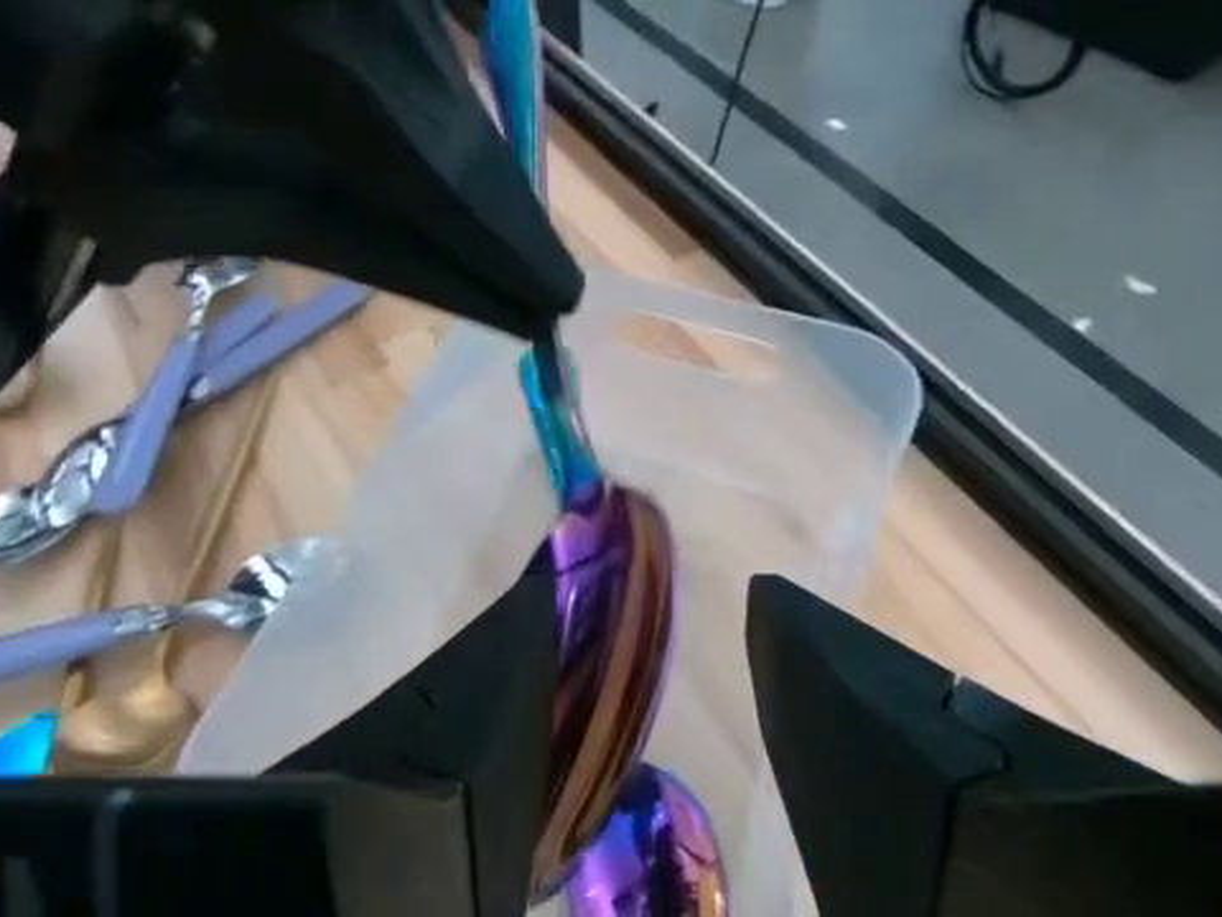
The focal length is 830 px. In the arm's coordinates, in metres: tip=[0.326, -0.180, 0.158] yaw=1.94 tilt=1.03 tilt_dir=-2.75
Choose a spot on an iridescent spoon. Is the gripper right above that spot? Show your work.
Iridescent spoon: at (650, 874)
Going straight down, the gripper lands at: (664, 652)
Gap right in the image ≈ 0.002 m
Gap up in the image ≈ -0.004 m
Image right, in the arm's axes = (cos(yaw), sin(yaw)) = (cos(1.94), sin(1.94)) = (-0.361, 0.933)
Image up, in the arm's axes = (-sin(yaw), cos(yaw)) = (-0.933, -0.361)
Move = gap right × image right + gap up × image up = 0.002 × (-0.361, 0.933) + (-0.004) × (-0.933, -0.361) = (0.003, 0.003) m
Goal = tip + move = (0.326, -0.180) + (0.003, 0.003) = (0.329, -0.177) m
Length of the move = √(0.003² + 0.003²) = 0.004 m
Lined up (within 0.02 m)? 0.004 < 0.02, so yes
